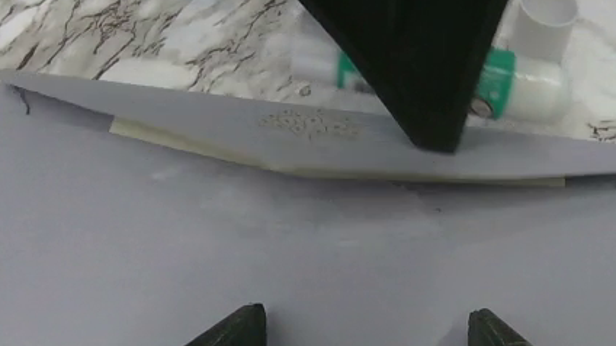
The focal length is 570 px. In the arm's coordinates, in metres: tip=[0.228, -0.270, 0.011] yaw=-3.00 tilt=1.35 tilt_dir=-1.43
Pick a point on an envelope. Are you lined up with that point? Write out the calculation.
Envelope: at (84, 249)
Where the gripper would land, going straight down: (366, 329)
Error right in the picture: about -0.081 m
Error up in the picture: about 0.024 m
Picture right, in the arm's axes = (cos(yaw), sin(yaw)) = (cos(-3.00), sin(-3.00)) = (-0.990, -0.141)
Picture up, in the arm's axes = (-sin(yaw), cos(yaw)) = (0.141, -0.990)
Move = error right * picture right + error up * picture up = -0.081 * (-0.990, -0.141) + 0.024 * (0.141, -0.990) = (0.084, -0.012) m
Target = tip + move = (0.228, -0.270) + (0.084, -0.012) = (0.312, -0.282) m
Distance to move = sqrt(0.084^2 + (-0.012)^2) = 0.085 m
Lined up (within 0.02 m)? 0.085 >= 0.02, so no
